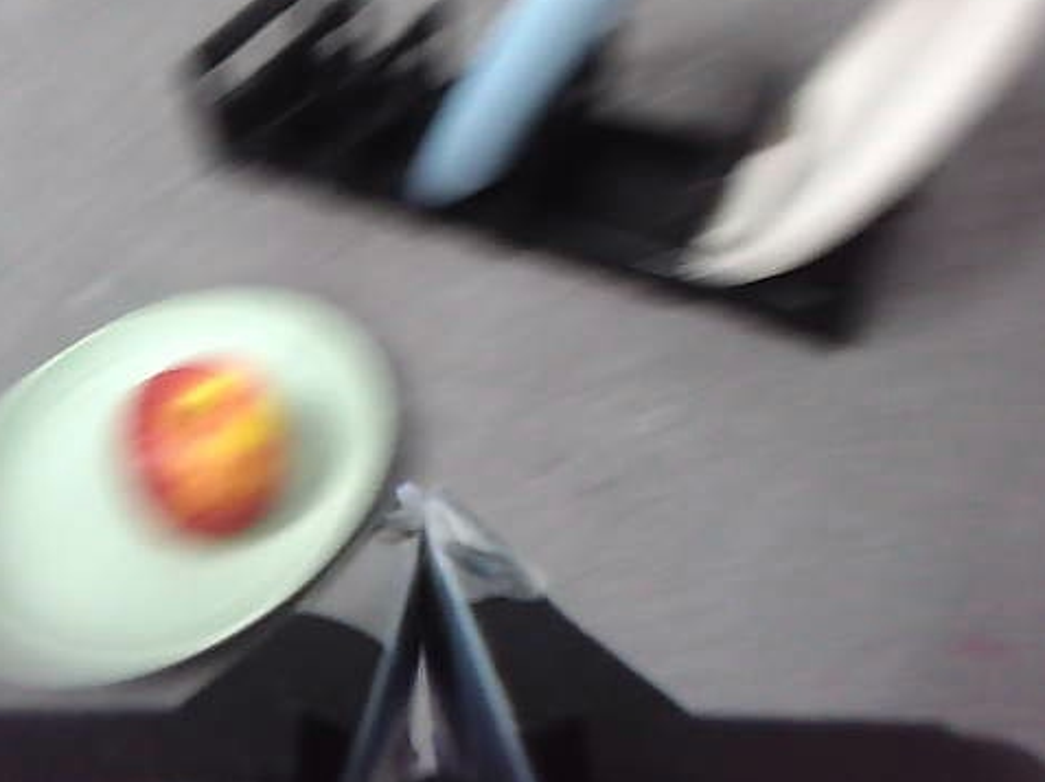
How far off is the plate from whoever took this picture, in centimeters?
45.9 cm.

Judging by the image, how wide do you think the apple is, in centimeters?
6.7 cm.

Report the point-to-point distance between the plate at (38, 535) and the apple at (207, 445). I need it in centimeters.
11.9 cm.

